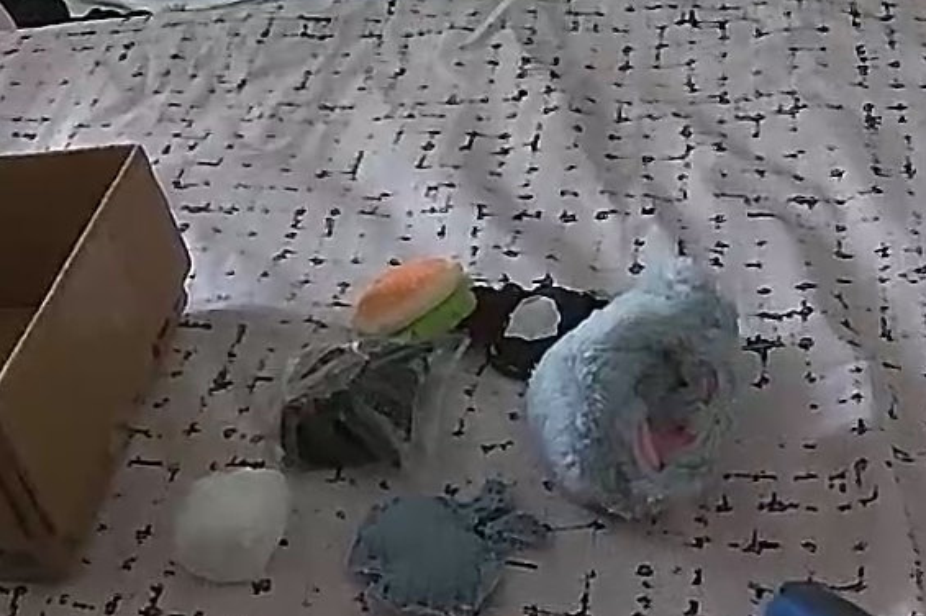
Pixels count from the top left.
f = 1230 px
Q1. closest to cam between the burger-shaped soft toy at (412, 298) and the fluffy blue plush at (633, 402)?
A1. The fluffy blue plush is nearer the lens.

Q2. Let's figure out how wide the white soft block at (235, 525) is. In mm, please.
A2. Approximately 47 mm.

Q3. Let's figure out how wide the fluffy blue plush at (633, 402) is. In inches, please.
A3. I'd say 3.7 in.

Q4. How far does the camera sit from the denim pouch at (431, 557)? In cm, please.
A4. Estimated at 45.3 cm.

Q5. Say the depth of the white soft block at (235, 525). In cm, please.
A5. It's about 46.7 cm away.

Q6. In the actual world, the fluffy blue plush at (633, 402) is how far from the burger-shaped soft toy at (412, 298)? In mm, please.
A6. approx 141 mm

